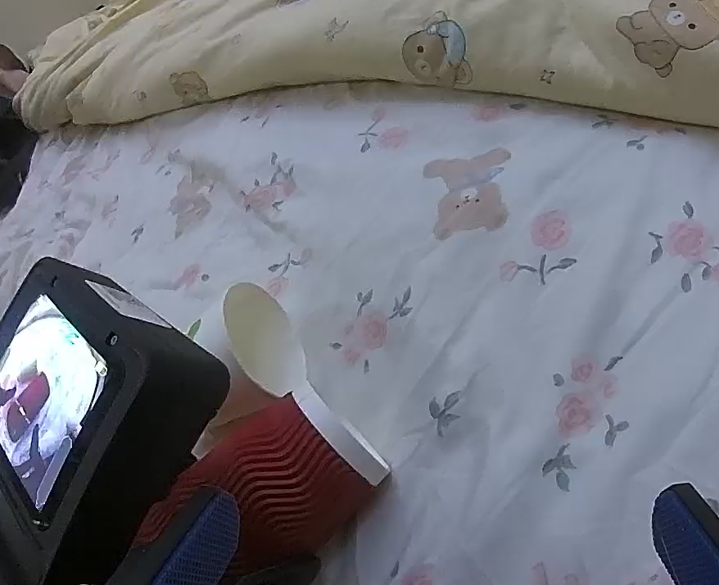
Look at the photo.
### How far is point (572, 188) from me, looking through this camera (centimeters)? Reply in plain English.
Maybe 24.5 cm.

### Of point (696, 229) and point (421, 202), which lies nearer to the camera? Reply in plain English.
The nearer one is point (696, 229).

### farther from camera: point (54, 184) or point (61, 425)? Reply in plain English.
Point (54, 184) is the more distant one.

